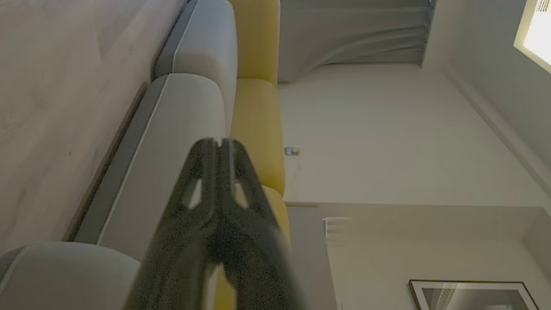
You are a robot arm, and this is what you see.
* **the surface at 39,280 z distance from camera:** 25.5 in.
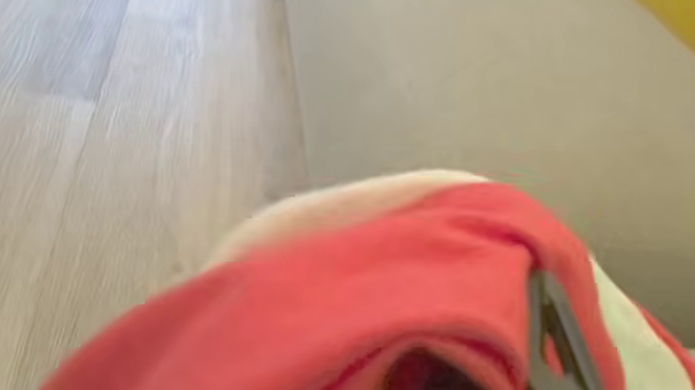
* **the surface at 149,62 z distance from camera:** 46.5 in.
